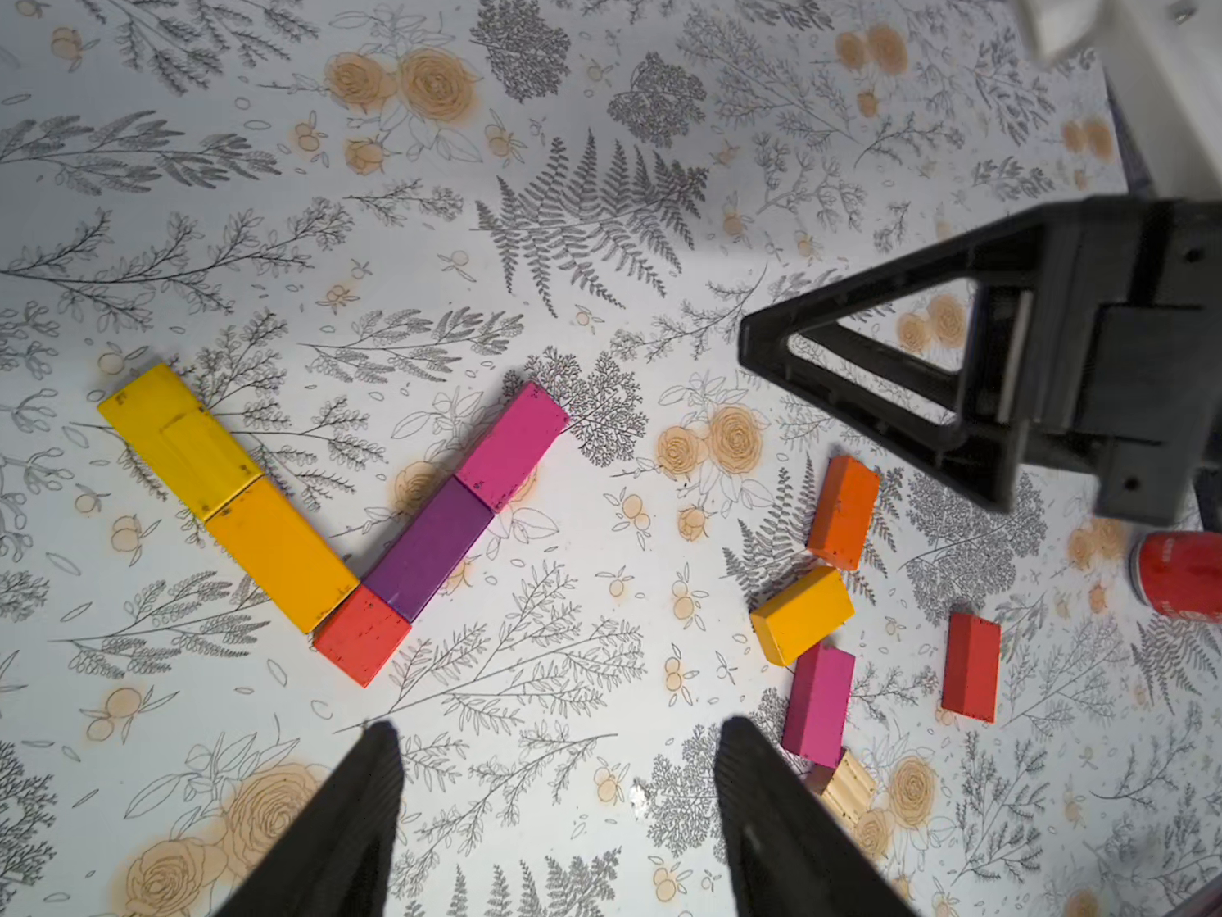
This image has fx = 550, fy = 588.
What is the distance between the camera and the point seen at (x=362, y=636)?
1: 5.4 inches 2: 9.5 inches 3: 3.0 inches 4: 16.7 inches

2

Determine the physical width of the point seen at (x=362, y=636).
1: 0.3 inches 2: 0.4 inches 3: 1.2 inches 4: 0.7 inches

3

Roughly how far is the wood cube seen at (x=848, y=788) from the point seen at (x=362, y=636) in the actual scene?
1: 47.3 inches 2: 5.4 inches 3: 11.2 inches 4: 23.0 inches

3

